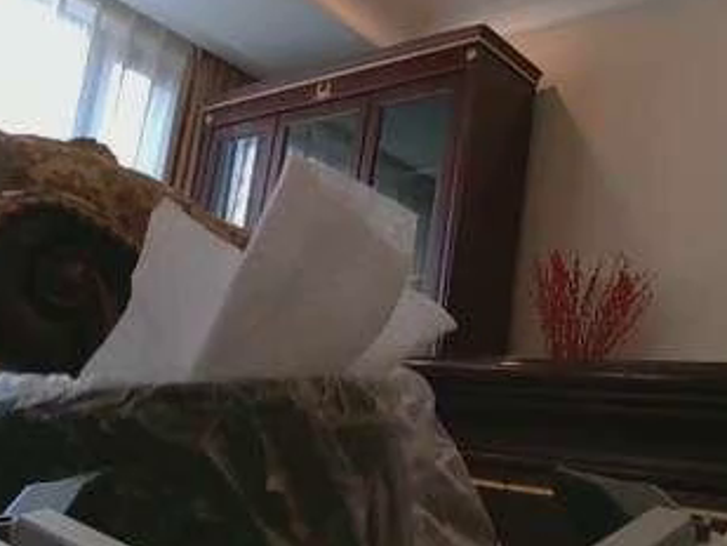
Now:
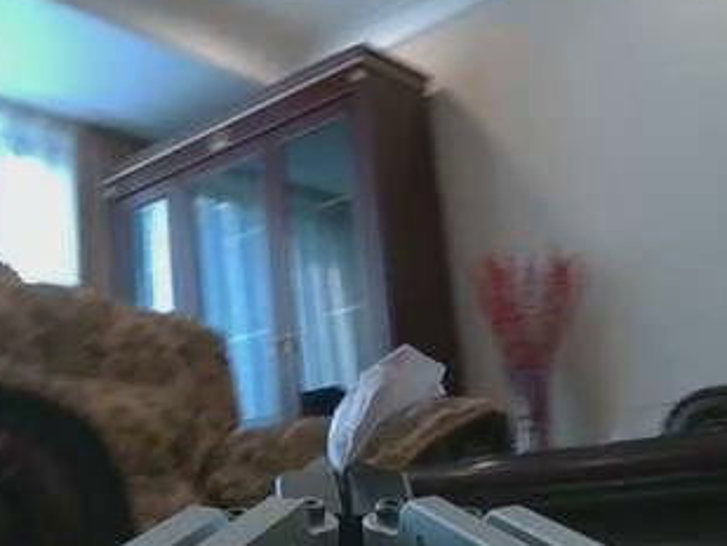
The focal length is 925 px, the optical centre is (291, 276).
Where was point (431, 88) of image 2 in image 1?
[541, 83]
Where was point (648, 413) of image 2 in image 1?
hidden
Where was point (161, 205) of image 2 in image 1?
[254, 141]
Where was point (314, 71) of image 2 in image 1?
[431, 42]
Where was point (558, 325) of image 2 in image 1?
[610, 338]
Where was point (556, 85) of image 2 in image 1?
[665, 106]
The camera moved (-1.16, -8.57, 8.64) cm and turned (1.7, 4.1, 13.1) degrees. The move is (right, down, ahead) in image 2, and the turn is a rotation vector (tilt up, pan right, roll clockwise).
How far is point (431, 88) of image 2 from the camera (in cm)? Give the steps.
In image 1: (541, 83)
Lens distortion: small
Without the rotation = (541, 83) rotated by (-1.7, -4.1, -13.1) degrees = (425, 71)
Parallax in y = 71 − 88 = -17 px
Pixels from centre = 71 − 276 = -205 px
Depth = (focal length × move down − pixels from centre × move ahead) / parallax = (925 × (-8.57) − (-205) × 8.64) / (-17) = (-7927.25 − (-1771.2)) / (-17) = -6156.05 / (-17) = 362.1 cm
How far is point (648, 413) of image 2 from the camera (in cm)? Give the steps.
In image 1: hidden, so can't triangulate
Depth ≈ 282.2 cm
